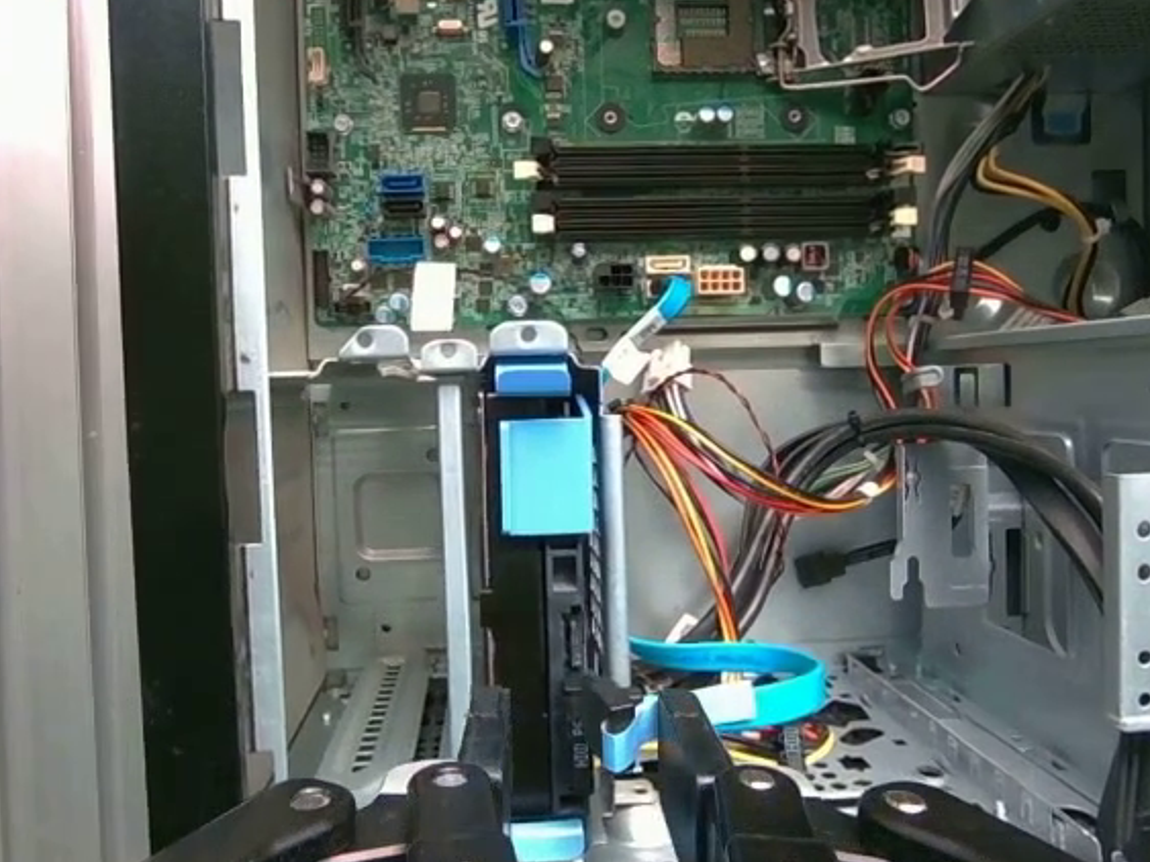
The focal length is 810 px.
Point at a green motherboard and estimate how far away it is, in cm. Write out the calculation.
Pixel: (546, 111)
Edge pixels: (307, 117), (912, 117)
Apparent size = 912 - 307 = 605 px
True size ≈ 24.1 cm
Distance = focal length · true size / apparent size = 810 · 24.1 / 605 = 32.3 cm
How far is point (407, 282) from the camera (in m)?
0.315
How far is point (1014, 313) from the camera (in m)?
0.297
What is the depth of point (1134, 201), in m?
0.342
